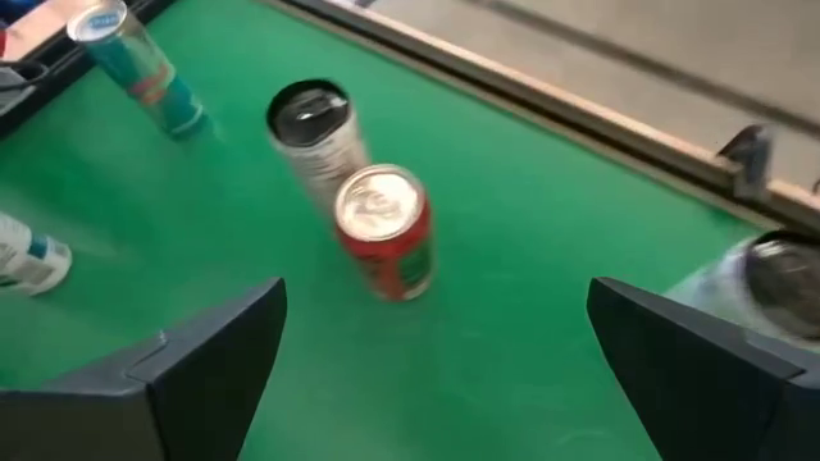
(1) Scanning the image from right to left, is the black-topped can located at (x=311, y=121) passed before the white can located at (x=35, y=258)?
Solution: Yes.
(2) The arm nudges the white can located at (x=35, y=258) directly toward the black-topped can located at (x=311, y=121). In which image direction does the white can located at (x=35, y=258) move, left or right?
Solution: Right.
